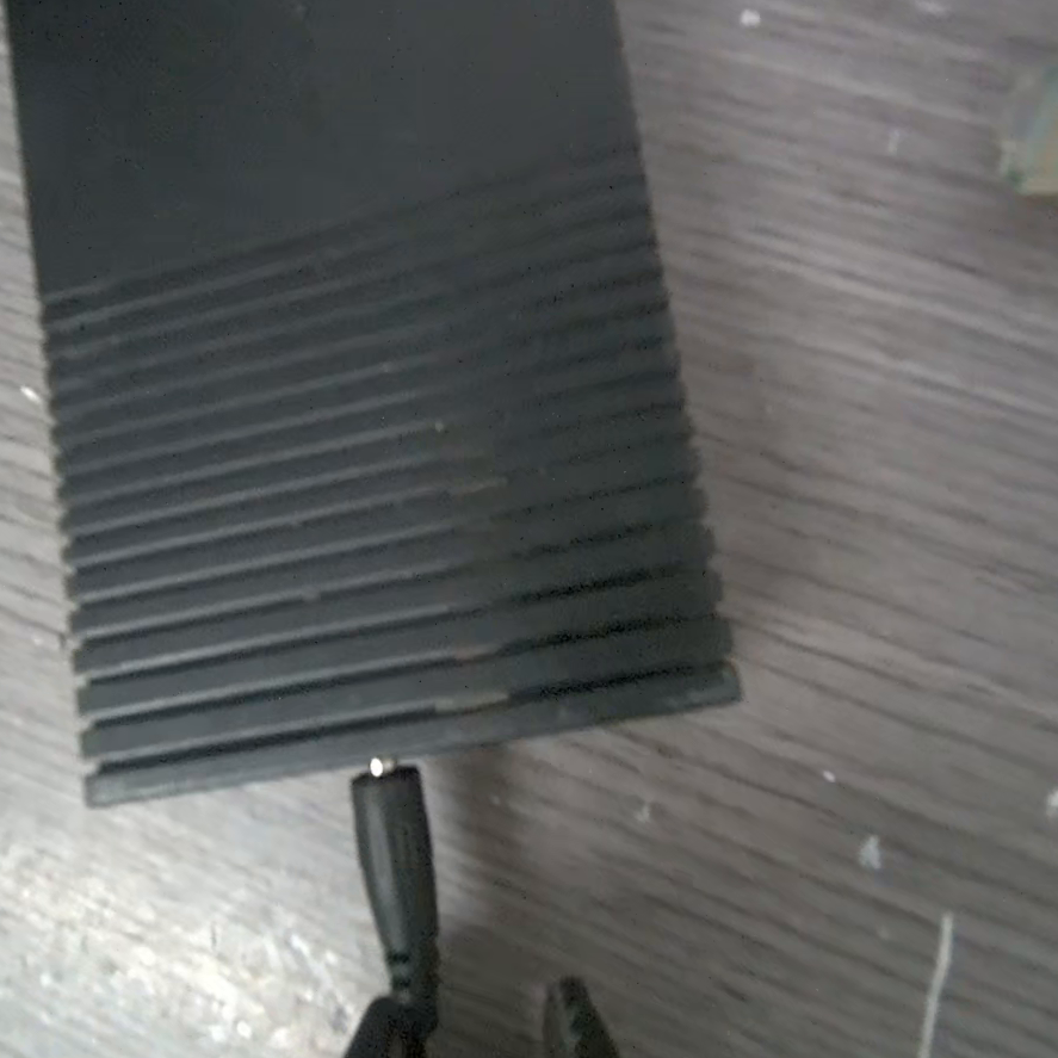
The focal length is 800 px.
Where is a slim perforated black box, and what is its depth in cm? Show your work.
Location: (376, 461)
Opposite edges: (44, 321), (657, 255)
Size in the image = √((657 - 44)² + (321 - 255)²) = 617 px
True size ≈ 6.6 cm
Depth = focal length × true size / size in the image = 800 × 6.6 / 617 = 8.6 cm
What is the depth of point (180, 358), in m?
0.09
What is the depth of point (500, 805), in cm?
10.2
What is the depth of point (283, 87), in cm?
8.5
